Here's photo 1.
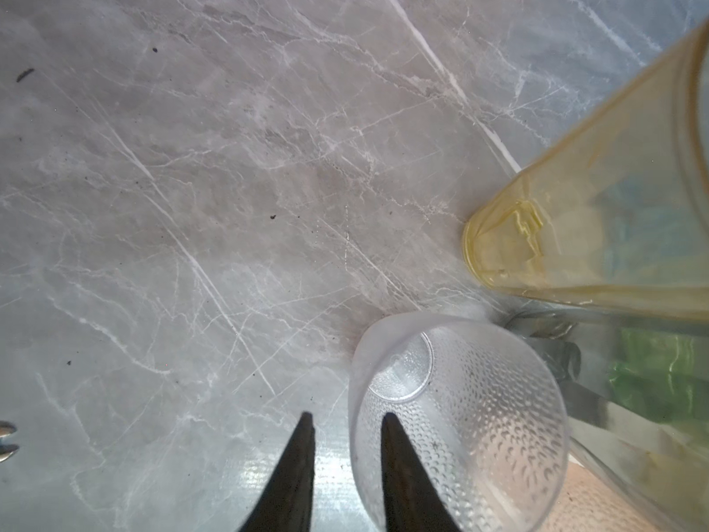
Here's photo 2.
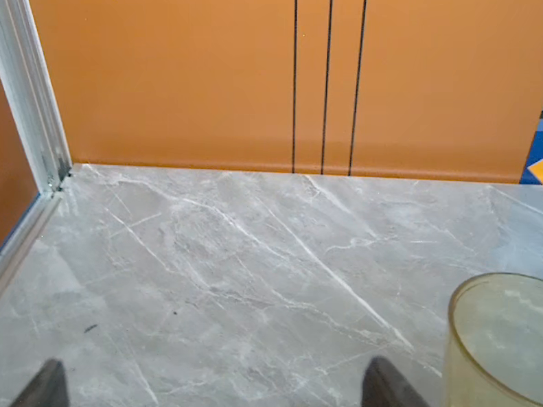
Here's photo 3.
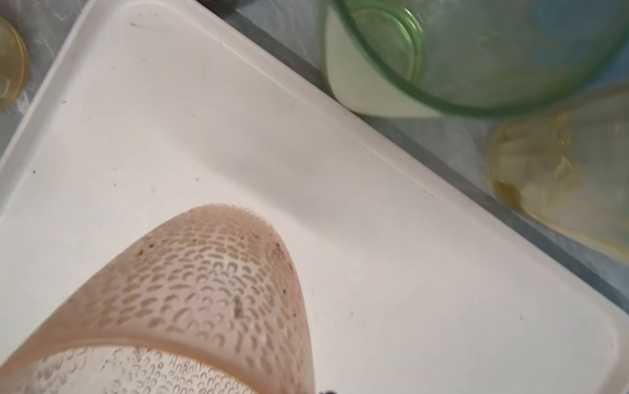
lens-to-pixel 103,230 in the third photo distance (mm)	223
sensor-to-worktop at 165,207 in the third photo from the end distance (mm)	188
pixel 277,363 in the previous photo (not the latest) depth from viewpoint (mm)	418
